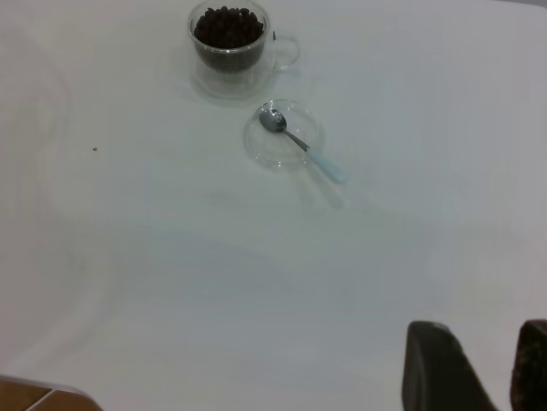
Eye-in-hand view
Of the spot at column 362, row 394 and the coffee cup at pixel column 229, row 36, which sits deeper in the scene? The coffee cup at pixel column 229, row 36, I'd say.
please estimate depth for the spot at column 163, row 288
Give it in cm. Looks like 49.6 cm.
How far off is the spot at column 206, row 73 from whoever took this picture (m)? 0.636 m from the camera.
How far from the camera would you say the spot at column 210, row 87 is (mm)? 625 mm from the camera.
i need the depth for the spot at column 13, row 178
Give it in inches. Close to 21.8 in.
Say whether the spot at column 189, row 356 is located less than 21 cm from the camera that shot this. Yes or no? no
